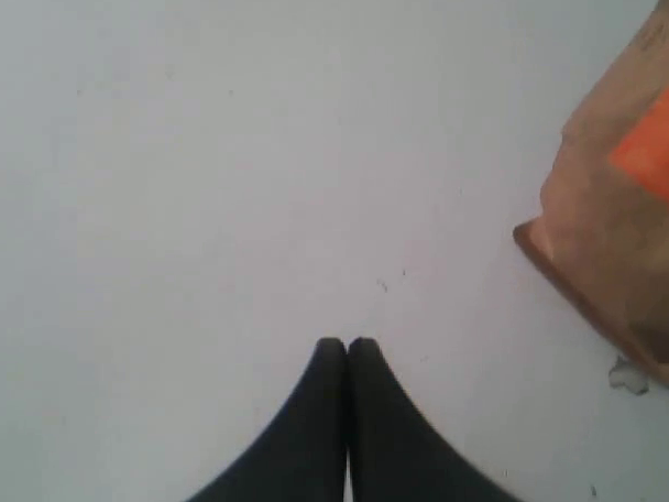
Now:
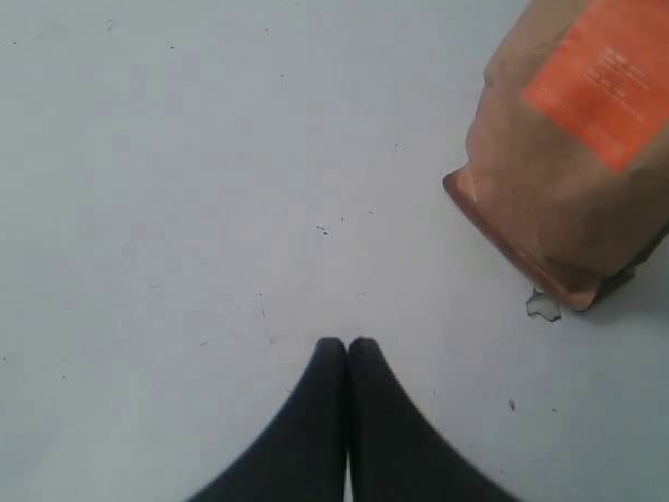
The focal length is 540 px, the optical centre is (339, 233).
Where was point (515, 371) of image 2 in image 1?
[599, 452]
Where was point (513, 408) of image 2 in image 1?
[594, 495]
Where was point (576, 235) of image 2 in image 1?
[668, 308]
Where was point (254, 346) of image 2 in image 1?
hidden
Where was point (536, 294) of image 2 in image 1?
[620, 363]
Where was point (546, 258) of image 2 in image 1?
[633, 326]
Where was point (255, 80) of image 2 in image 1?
[318, 125]
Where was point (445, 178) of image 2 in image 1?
[515, 229]
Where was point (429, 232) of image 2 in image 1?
[501, 290]
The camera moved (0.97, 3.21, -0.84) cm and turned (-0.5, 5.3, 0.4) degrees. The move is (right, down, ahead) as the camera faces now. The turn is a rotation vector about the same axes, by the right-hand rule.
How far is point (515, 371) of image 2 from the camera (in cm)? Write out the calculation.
Match in image 1: (599, 452)
Lens distortion: small
Without the rotation = (599, 452) rotated by (0.5, -5.3, -0.4) degrees = (541, 437)
Shift in y = 437 − 371 = 66 px
Pixels from centre = 437 − 233 = 204 px
Depth = (focal length × move down − pixels from centre × move ahead) / shift = (540 × 3.21 − 204 × (-0.84)) / 66 = (1733.4 − (-171.36)) / 66 = 1904.76 / 66 = 28.9 cm
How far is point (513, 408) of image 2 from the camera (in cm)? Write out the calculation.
Match in image 1: (594, 495)
Lens distortion: small
Without the rotation = (594, 495) rotated by (0.5, -5.3, -0.4) degrees = (536, 478)
Shift in y = 478 − 408 = 70 px
Pixels from centre = 478 − 233 = 245 px
Depth = (focal length × move down − pixels from centre × move ahead) / shift = (540 × 3.21 − 245 × (-0.84)) / 70 = (1733.4 − (-205.8)) / 70 = 1939.2 / 70 = 27.7 cm
